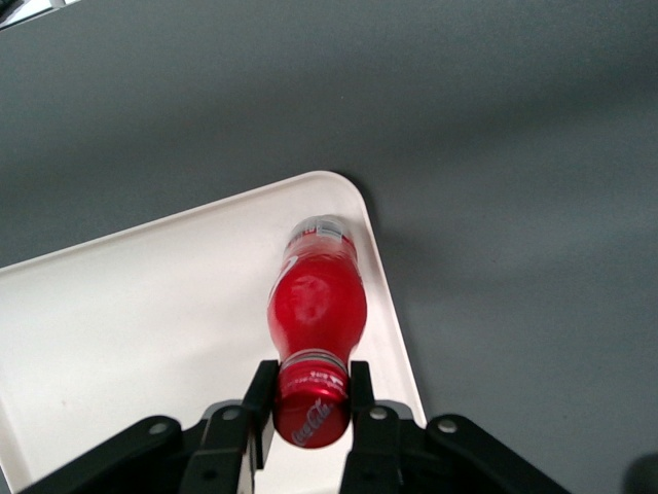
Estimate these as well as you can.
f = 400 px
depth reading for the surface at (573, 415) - 31.0 cm.
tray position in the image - (135, 320)
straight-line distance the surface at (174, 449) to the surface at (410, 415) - 12.1 cm.
